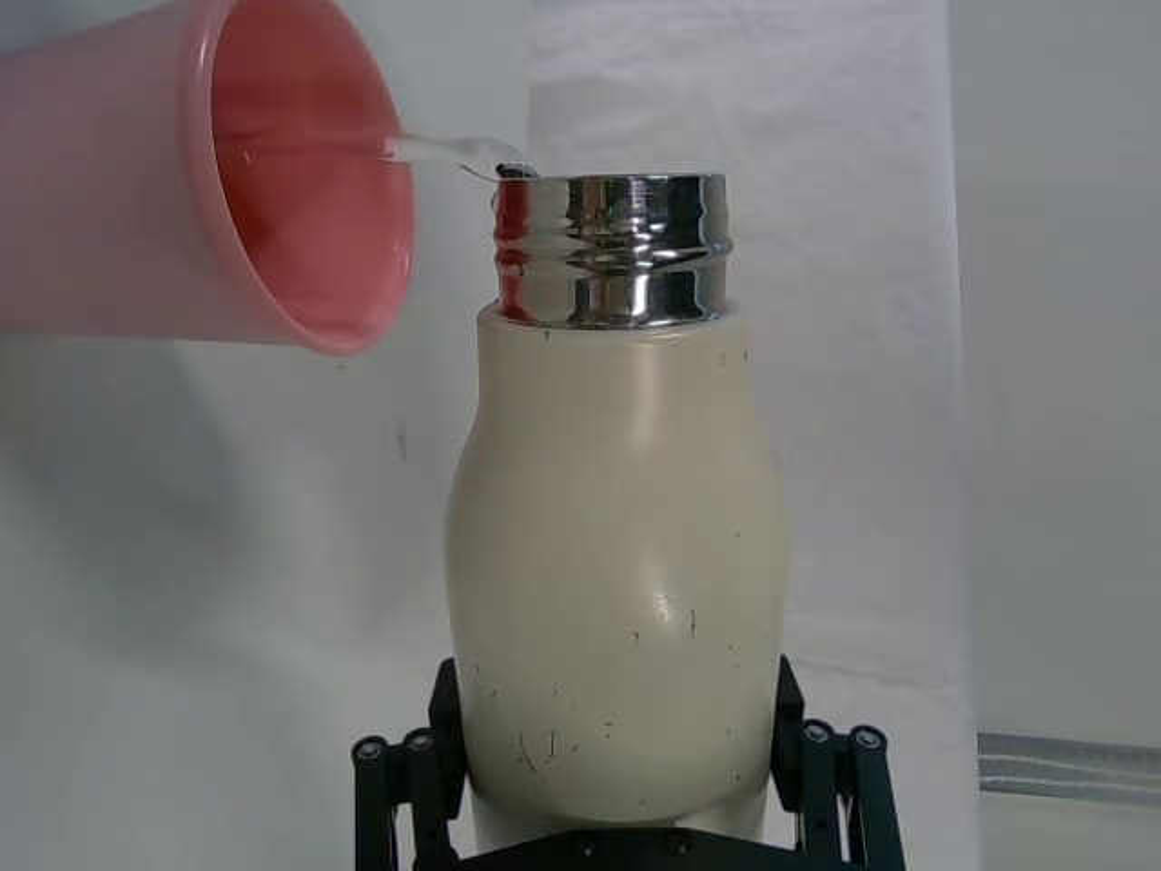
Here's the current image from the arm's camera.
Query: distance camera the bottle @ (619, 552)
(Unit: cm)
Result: It's roughly 11.5 cm from the lens.
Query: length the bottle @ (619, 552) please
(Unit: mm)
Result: Roughly 113 mm at its longest.
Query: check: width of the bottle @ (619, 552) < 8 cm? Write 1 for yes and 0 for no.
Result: 1
